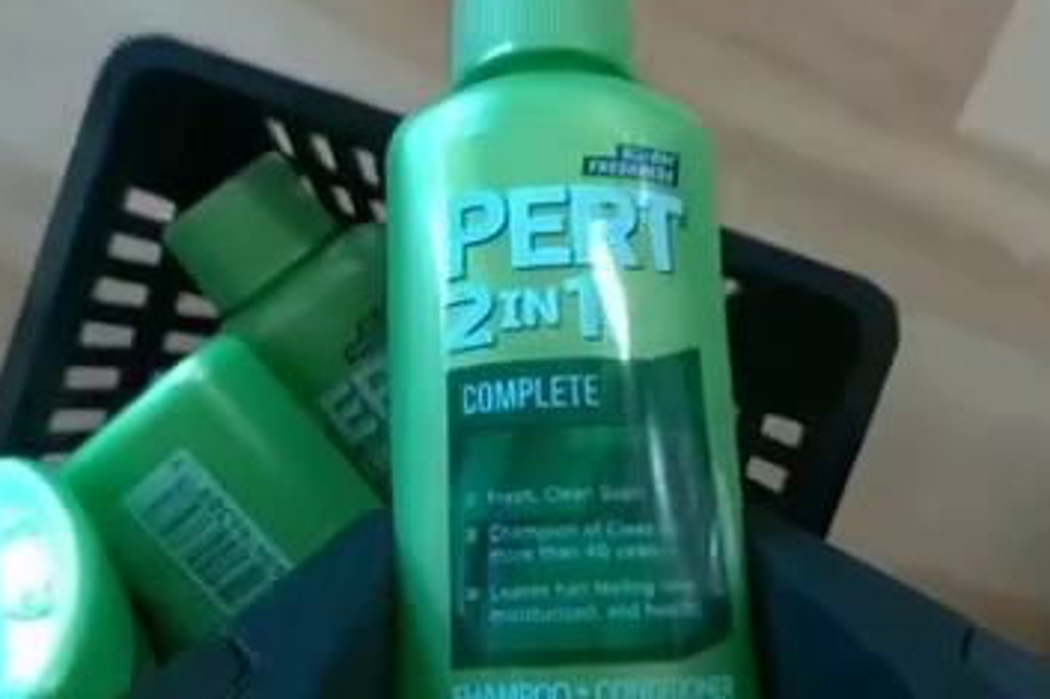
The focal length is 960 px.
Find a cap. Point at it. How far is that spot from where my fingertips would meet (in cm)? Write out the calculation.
Where the fingertips would meet: at (576, 539), depth ≈ 10.9 cm
Cap: at (539, 1), depth ≈ 10.4 cm
Ahead = object depth − fingertip depth = 10.4 − 10.9 = -0.5 cm
Right of the fingertips ≈ -0.4 cm
Down from the fingertips ≈ -5.9 cm
Distance = √(ahead² + right² + down²) = √((-0.5)² + (-0.4)² + (-5.9)²) = 5.9 cm
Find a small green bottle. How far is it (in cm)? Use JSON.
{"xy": [4, 643], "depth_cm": 10.3}
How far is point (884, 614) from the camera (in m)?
0.08
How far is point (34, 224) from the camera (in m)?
0.18
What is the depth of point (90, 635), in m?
0.10
